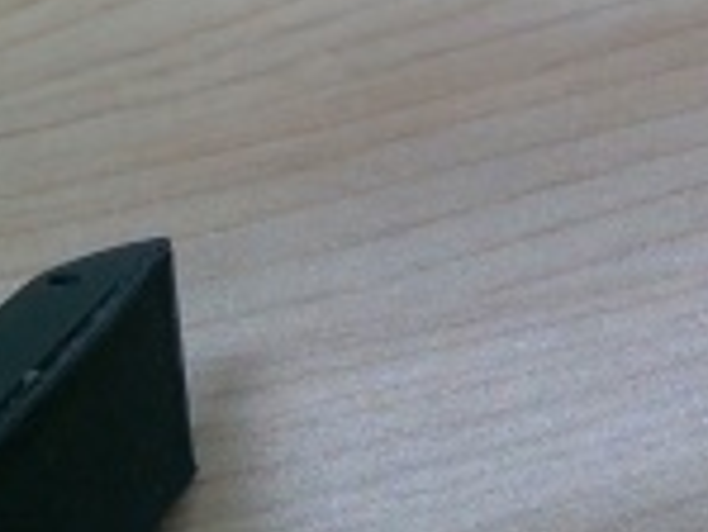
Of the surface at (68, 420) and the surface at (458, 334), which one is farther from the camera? The surface at (458, 334).
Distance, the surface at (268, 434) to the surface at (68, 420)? 3.4cm.
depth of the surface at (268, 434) 10.6cm.
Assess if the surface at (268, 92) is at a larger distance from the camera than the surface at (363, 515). Yes.
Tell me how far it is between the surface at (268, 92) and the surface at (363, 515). 5.1cm.
